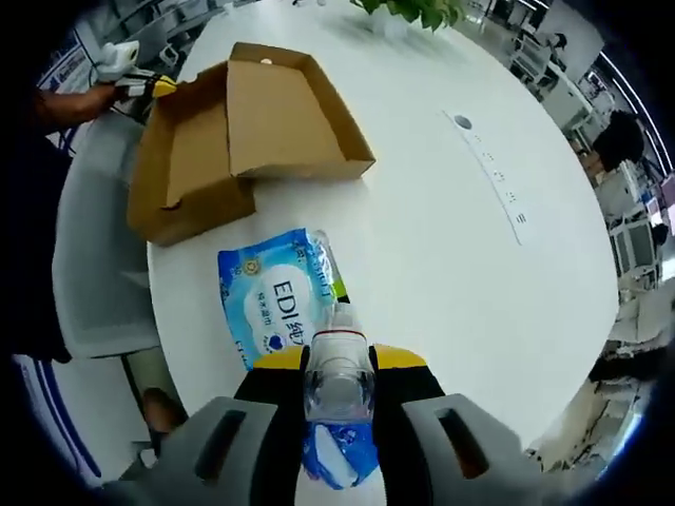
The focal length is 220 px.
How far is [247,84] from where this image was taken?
0.242 meters

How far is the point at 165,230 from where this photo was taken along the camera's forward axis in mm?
211

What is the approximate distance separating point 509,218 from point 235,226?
419mm

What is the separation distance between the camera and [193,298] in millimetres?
241

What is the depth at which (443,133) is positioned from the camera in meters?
0.322

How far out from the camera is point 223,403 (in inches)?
2.08

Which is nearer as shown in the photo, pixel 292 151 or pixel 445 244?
pixel 292 151

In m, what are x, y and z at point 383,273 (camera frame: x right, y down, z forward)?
(0.053, 0.028, 0.258)

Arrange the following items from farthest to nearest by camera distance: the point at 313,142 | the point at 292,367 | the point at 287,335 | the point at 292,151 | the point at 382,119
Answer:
the point at 382,119 → the point at 313,142 → the point at 292,151 → the point at 287,335 → the point at 292,367

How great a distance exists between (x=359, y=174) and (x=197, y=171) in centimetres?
25.0

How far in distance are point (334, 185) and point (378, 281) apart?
13.7 cm

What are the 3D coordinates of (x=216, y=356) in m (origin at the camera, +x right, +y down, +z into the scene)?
(-0.152, 0.134, 0.224)

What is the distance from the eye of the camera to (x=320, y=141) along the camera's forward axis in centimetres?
27.5

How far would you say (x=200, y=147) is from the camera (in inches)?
11.67

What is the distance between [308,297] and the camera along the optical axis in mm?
212

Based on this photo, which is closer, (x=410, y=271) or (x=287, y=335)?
(x=287, y=335)

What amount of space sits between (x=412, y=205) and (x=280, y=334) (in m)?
0.228

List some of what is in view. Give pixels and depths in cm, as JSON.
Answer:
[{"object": "white table", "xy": [443, 253], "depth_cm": 26.7}]
